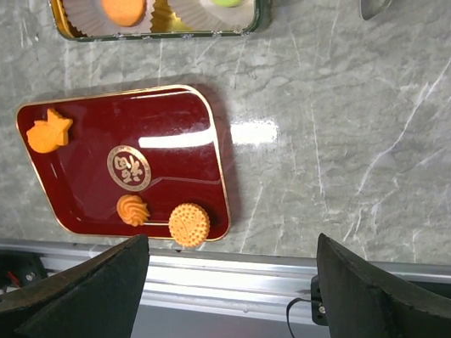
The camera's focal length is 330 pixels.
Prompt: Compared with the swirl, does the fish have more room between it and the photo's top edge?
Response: no

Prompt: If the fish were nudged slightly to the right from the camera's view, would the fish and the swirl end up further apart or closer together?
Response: closer together

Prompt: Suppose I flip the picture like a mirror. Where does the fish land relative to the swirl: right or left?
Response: right

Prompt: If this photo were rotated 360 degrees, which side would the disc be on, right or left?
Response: left

